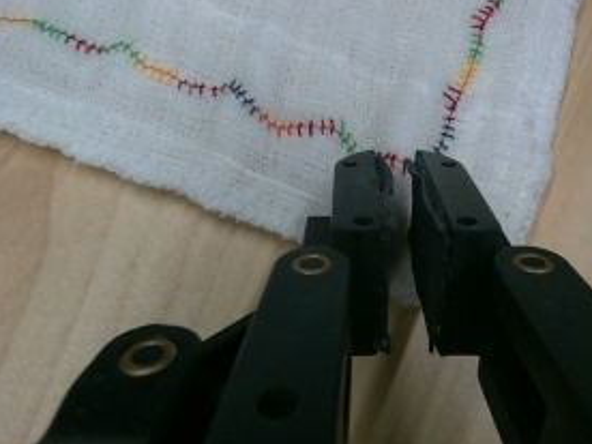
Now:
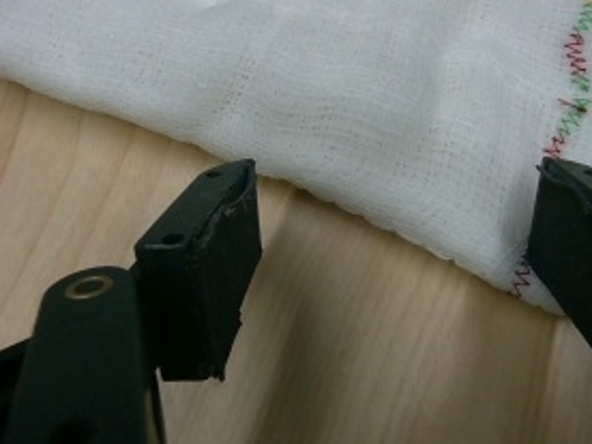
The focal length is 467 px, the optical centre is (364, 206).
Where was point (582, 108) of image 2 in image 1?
moved
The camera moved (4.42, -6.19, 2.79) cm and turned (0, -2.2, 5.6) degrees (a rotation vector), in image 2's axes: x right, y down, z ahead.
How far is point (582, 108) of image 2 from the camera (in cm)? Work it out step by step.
Same point in image 1: it moved, so can't triangulate
Depth by eye ≈ 11.3 cm
